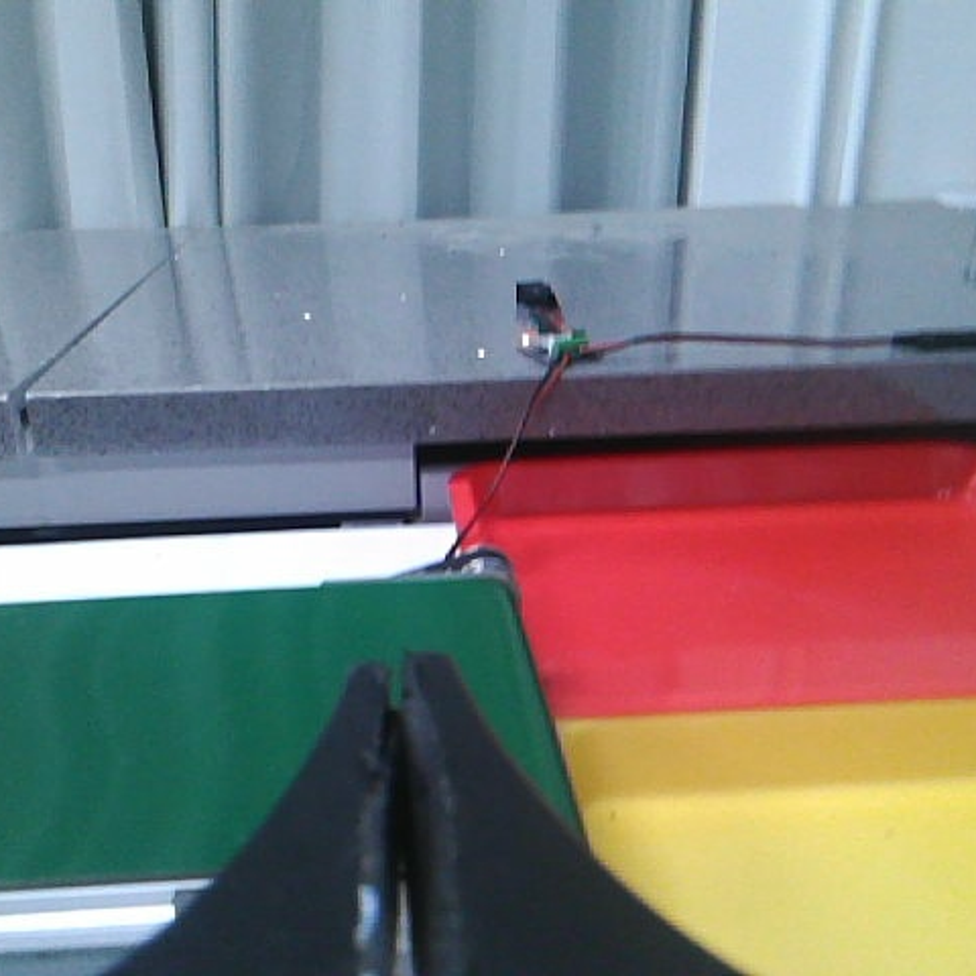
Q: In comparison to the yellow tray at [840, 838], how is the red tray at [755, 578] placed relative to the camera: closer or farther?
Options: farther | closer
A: farther
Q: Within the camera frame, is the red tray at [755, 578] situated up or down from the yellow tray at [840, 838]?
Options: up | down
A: up
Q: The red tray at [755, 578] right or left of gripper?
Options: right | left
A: right
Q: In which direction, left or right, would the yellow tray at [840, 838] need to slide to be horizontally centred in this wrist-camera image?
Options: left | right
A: left
